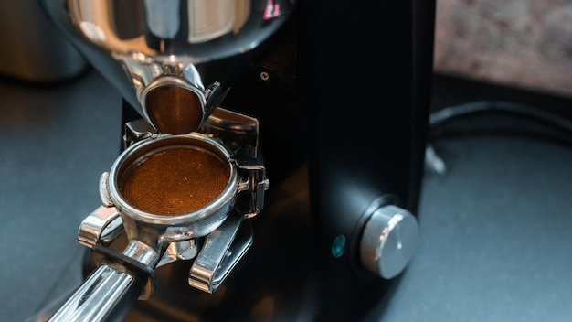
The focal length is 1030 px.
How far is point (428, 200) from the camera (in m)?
0.737
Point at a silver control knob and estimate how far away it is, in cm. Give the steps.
Pixel: (388, 241)
Edges: (378, 274), (398, 207)
Size in pixels = √((398 − 378)² + (274 − 207)²) = 70 px
Actual size ≈ 4.0 cm
Depth = focal length × actual size / size in pixels = 1030 × 4.0 / 70 = 58.9 cm
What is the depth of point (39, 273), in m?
0.666
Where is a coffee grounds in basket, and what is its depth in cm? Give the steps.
Pixel: (174, 181)
Edges: (120, 191), (228, 170)
Size in pixels = √((228 − 120)² + (191 − 170)²) = 110 px
Actual size ≈ 5.7 cm
Depth = focal length × actual size / size in pixels = 1030 × 5.7 / 110 = 53.4 cm
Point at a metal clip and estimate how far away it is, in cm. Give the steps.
Pixel: (220, 253)
Edges: (196, 287), (243, 216)
Size in pixels = √((243 − 196)² + (287 − 216)²) = 85 px
Actual size ≈ 4.3 cm
Depth = focal length × actual size / size in pixels = 1030 × 4.3 / 85 = 52.1 cm
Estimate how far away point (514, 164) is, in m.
0.768
